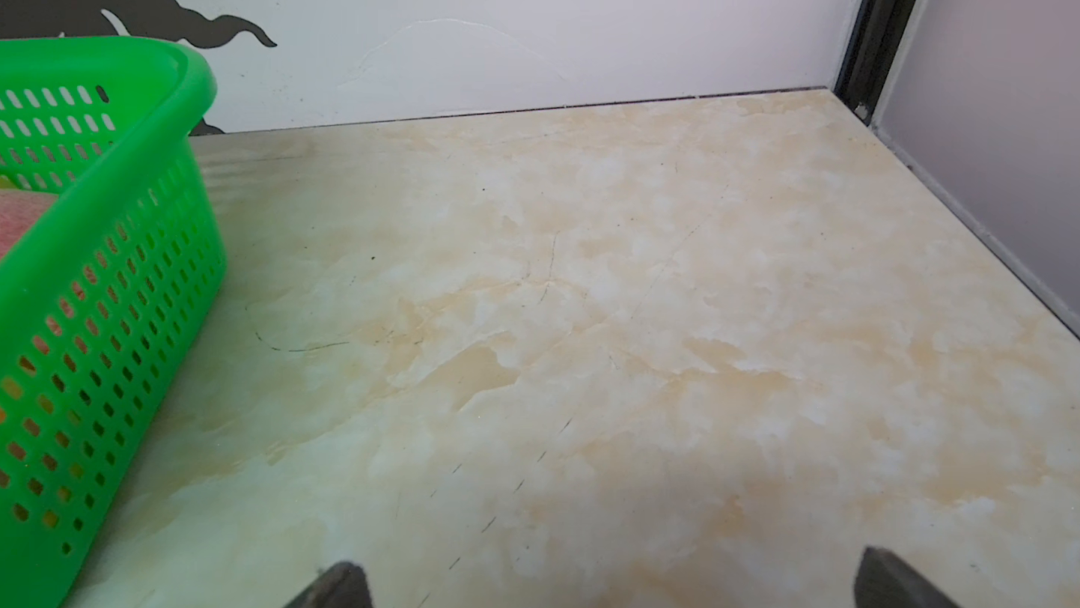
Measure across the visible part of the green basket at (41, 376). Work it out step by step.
Actual size ~ 22.3 cm
Opposite edges: (67, 39), (67, 593)
Apparent size = 593 - 39 = 554 px
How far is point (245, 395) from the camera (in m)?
0.22
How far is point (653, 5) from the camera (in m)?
0.42
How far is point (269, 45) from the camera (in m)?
0.39
